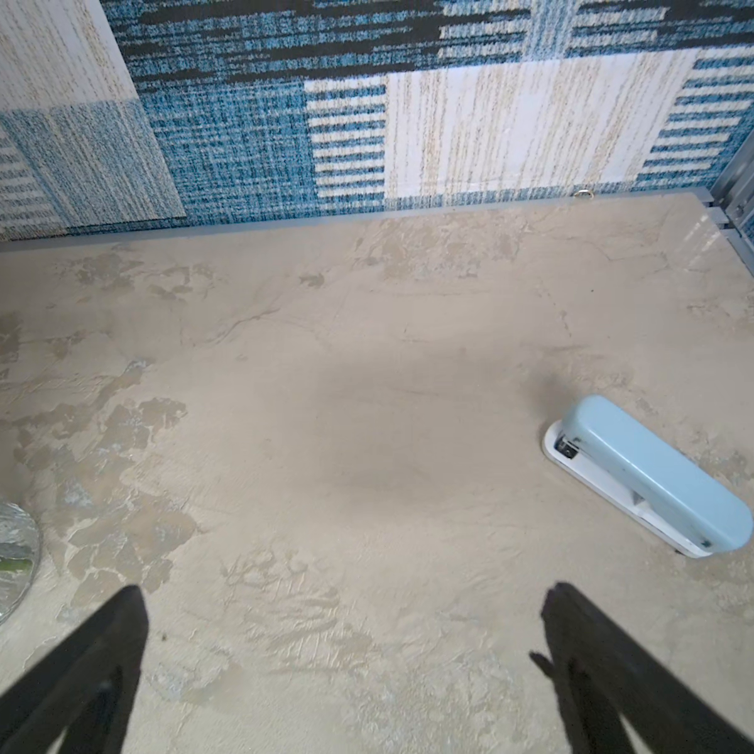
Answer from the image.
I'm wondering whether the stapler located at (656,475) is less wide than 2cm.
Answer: Nope
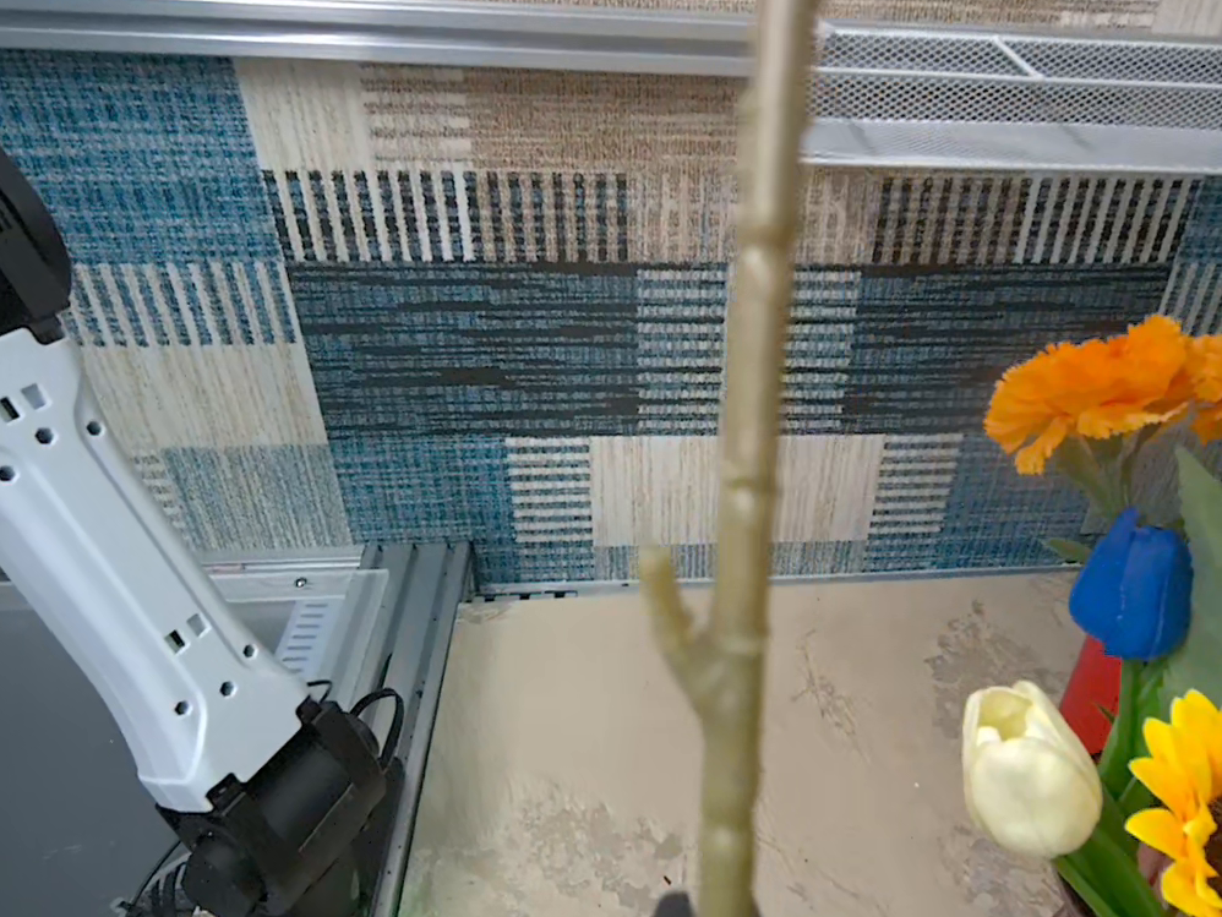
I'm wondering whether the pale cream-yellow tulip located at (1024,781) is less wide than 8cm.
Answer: Yep
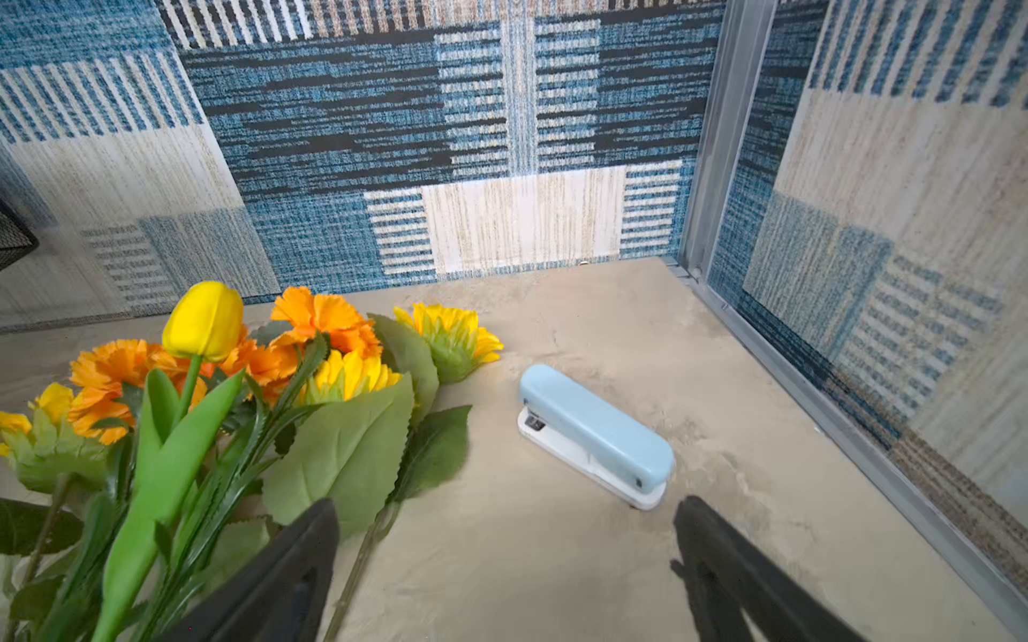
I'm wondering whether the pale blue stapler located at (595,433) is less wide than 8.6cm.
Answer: Yep
